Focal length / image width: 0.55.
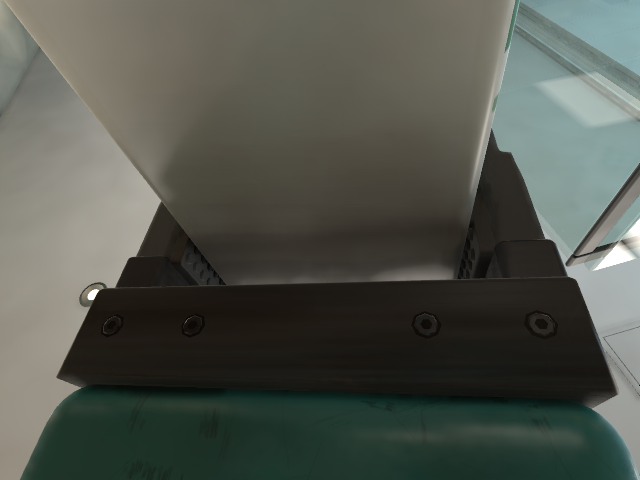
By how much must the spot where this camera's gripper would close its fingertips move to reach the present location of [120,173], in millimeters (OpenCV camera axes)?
(-1437, -450, 2478)

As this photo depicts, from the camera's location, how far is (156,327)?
71 millimetres

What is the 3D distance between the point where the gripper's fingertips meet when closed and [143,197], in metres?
2.590

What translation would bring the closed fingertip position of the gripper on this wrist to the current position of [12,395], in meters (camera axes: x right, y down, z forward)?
(-1.441, 0.752, 1.566)

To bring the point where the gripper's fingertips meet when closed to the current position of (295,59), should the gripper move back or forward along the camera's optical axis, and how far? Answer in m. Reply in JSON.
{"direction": "back", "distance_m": 0.078}

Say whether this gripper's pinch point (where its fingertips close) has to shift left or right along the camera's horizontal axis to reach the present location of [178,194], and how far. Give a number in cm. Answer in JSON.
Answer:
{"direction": "left", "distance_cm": 3.6}

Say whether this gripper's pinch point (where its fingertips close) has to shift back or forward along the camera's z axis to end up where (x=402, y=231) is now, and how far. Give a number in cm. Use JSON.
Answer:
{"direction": "back", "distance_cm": 4.8}

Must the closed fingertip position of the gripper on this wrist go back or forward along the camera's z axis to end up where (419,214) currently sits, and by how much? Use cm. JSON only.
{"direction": "back", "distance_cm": 5.3}

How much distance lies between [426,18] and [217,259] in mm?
72

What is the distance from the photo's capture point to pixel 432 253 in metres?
0.087

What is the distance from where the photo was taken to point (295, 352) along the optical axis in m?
0.063

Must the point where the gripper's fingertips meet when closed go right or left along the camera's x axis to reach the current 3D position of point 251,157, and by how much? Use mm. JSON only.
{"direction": "left", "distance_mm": 19}

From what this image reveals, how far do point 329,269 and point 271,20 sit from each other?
0.060m

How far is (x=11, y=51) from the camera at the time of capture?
12.258 ft

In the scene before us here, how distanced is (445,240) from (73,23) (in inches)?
2.98

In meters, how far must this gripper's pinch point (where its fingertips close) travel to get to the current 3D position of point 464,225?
0.060

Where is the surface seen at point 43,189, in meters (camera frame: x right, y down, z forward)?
(-1.982, -0.362, 2.606)

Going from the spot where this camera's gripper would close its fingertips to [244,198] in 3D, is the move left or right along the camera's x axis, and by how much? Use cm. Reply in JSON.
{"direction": "left", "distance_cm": 2.2}

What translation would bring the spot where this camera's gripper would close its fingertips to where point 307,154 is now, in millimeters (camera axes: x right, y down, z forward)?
(-9, 12, -65)

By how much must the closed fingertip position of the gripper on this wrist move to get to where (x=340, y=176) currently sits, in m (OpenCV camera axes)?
(-0.003, 0.015, -0.061)
